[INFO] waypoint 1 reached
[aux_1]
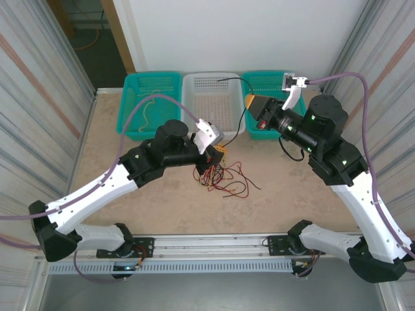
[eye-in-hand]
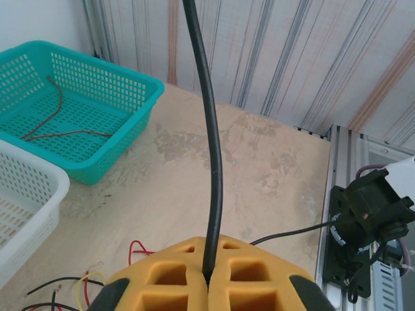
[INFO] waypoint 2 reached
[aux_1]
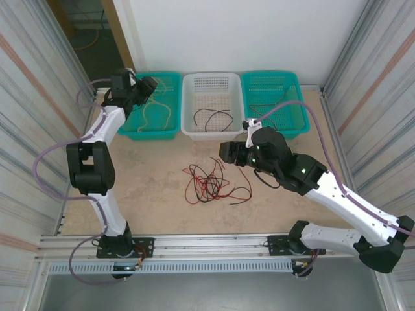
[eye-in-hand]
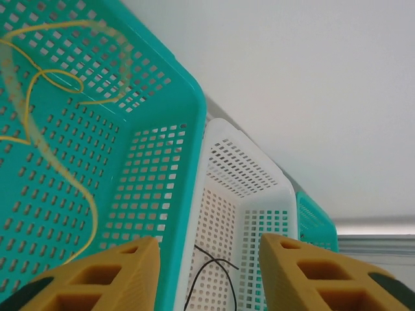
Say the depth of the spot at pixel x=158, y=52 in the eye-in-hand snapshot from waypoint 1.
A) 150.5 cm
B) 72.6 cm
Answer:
B
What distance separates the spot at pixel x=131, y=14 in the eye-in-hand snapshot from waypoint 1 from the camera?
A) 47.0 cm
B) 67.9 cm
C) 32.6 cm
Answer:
B
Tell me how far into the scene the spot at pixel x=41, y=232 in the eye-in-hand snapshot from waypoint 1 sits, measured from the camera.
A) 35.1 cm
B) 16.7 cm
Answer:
A
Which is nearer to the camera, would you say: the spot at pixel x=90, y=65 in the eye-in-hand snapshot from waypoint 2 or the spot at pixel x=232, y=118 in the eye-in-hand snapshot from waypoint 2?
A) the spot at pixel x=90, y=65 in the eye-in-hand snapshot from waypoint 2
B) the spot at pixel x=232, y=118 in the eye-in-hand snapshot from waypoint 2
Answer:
A
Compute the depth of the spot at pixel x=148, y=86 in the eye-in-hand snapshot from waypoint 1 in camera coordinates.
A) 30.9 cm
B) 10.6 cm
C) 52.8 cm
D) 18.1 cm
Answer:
C
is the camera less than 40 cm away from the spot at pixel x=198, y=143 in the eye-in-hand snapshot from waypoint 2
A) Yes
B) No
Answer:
A
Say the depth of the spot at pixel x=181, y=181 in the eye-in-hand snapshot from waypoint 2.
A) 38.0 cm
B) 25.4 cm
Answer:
B
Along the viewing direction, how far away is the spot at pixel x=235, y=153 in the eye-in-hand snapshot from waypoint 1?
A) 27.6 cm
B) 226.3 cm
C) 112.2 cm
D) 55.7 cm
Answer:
D
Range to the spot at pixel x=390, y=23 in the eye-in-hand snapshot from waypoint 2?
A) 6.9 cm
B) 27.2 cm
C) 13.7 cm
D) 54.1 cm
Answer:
B
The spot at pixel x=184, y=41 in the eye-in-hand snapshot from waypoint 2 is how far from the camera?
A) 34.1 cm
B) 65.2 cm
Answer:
A
